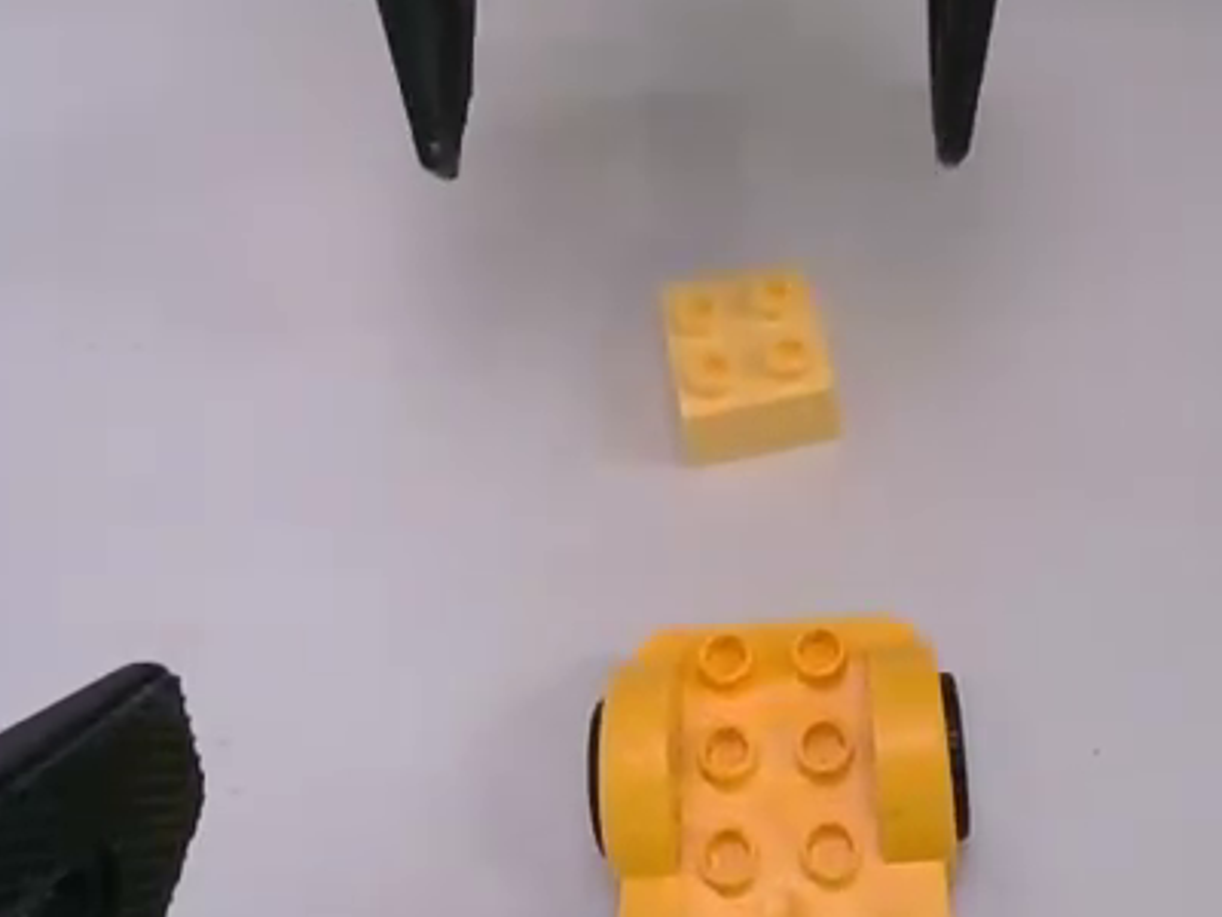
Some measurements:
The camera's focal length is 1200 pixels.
Query: Am I right that the yellow plastic block @ (746, 334) is wider than 2.2 cm?
Result: Yes
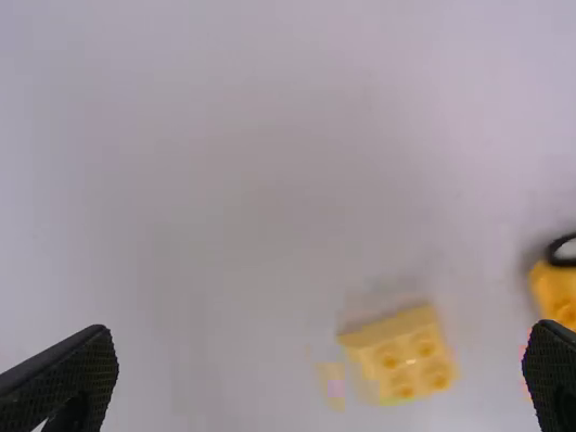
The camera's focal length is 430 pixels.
Query: Am I right that the small yellow block @ (402, 356) is wider than 2 cm?
Result: Yes
